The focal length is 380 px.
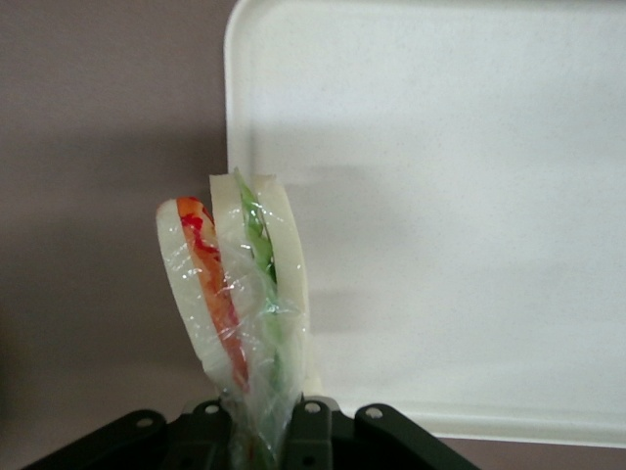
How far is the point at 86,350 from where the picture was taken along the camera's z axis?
0.262 metres

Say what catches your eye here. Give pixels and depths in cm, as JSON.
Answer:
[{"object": "brown table", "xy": [99, 117], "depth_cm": 20.9}, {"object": "sandwich", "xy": [240, 305], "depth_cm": 13.7}]

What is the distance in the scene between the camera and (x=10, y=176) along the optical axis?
22.2 cm

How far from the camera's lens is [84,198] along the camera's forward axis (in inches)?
8.86

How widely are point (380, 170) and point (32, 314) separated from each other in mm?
247

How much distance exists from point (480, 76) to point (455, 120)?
0.024 m

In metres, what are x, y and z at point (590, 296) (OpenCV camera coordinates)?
(0.171, 0.035, 0.234)

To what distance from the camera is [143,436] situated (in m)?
0.100

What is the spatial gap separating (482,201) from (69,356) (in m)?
0.292

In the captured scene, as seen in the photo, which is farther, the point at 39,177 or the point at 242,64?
the point at 39,177

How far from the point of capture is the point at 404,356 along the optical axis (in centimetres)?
25.2

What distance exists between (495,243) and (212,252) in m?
0.167

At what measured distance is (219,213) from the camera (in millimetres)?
151

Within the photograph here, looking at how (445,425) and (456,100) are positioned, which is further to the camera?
(445,425)

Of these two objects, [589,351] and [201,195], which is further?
[589,351]

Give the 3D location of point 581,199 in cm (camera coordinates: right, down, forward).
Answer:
(15.1, -2.3, 21.4)

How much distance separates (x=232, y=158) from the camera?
208mm

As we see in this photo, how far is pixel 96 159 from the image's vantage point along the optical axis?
0.711 feet
